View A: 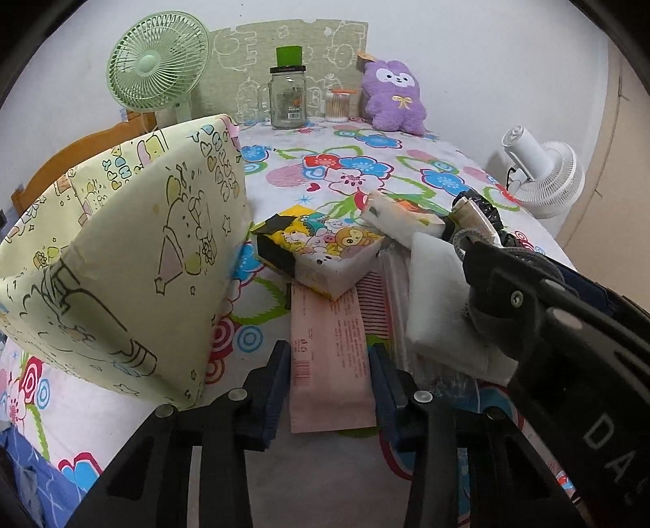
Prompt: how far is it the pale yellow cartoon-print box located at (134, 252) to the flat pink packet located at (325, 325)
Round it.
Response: 9 centimeters

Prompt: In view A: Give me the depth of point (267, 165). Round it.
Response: 29 centimeters

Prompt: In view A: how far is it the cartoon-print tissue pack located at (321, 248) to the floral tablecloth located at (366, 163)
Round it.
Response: 22 centimeters

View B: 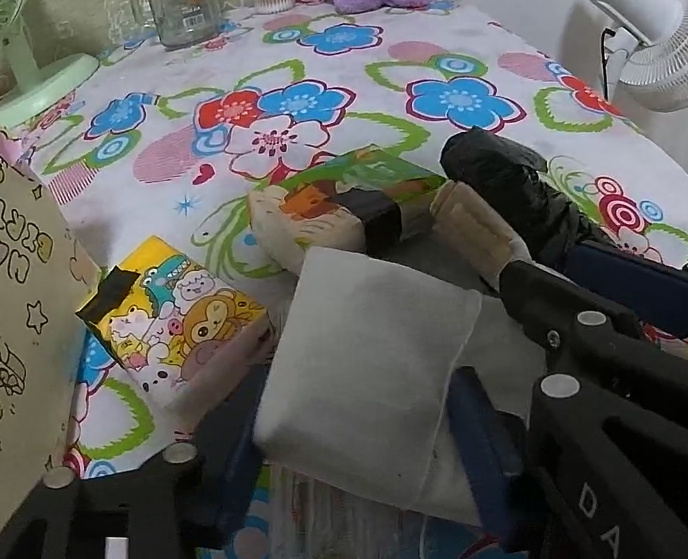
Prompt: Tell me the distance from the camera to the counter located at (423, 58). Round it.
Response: 32 centimeters

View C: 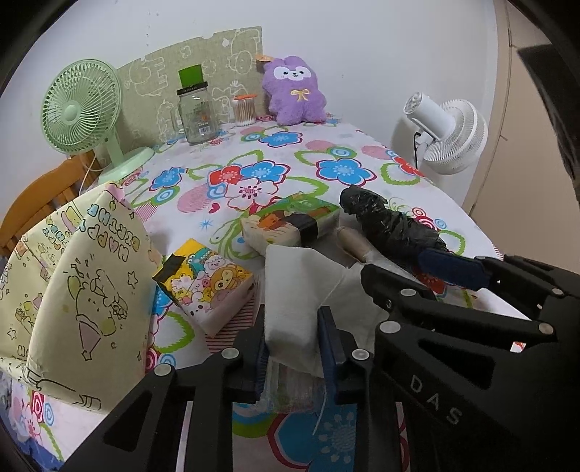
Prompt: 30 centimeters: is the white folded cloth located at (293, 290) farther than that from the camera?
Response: No

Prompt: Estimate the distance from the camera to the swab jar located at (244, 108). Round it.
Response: 45 centimeters

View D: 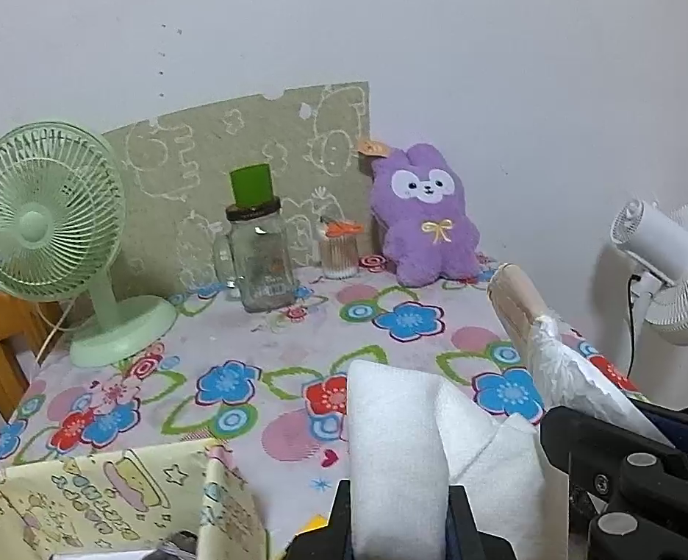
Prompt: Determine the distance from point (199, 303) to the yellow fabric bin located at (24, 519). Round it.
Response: 45 centimeters

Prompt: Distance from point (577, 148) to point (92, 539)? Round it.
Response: 88 centimeters

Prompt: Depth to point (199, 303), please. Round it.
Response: 66 centimeters

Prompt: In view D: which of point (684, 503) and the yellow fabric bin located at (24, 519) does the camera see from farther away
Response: The yellow fabric bin located at (24, 519)

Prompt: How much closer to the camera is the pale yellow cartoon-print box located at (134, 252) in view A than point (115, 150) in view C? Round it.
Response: 31 centimeters

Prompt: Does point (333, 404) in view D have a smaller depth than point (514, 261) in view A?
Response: No

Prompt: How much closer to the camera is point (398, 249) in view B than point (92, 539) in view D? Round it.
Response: 7 centimeters

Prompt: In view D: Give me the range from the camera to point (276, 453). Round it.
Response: 35 centimeters

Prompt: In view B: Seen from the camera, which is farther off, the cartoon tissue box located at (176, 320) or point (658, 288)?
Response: The cartoon tissue box located at (176, 320)

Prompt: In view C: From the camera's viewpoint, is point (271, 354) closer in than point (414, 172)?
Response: Yes

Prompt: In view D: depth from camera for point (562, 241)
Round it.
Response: 80 centimeters

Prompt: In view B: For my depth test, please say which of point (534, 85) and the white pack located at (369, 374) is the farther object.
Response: Point (534, 85)

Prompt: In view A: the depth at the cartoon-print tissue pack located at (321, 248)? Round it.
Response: 14 centimeters

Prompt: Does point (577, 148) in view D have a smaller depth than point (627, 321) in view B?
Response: No

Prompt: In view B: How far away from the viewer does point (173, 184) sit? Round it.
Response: 24 centimeters

